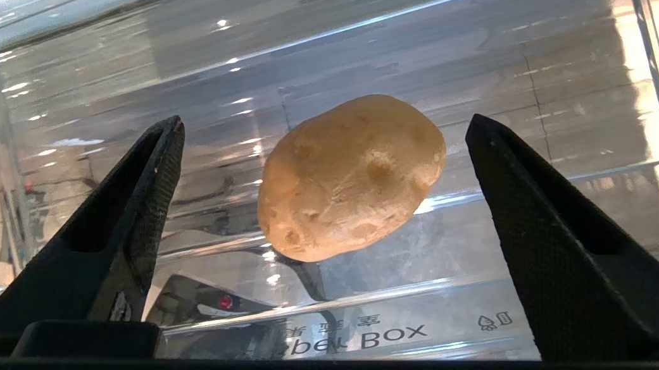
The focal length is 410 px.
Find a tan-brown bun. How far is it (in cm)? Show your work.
Location: (354, 165)
Opposite edges: (259, 222), (439, 131)
Size in pixels = sqrt((439 - 259)^2 + (222 - 131)^2) = 202 px
Real size ≈ 8.0 cm
Distance = focal length * real size / size in pixels = 410 * 8.0 / 202 = 16.2 cm
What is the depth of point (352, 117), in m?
0.156
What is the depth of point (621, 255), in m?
0.074
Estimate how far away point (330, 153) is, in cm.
15.3
